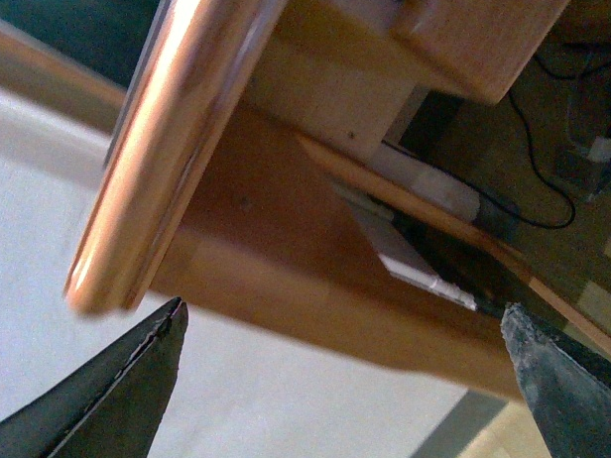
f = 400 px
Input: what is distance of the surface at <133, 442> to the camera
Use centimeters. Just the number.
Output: 7.7
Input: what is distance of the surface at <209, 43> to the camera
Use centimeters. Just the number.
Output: 10.9
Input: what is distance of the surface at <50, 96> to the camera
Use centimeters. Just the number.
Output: 39.9
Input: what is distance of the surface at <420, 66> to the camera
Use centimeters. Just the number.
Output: 15.2
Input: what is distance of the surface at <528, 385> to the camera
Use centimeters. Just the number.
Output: 9.0
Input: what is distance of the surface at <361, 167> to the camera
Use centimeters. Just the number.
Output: 66.0
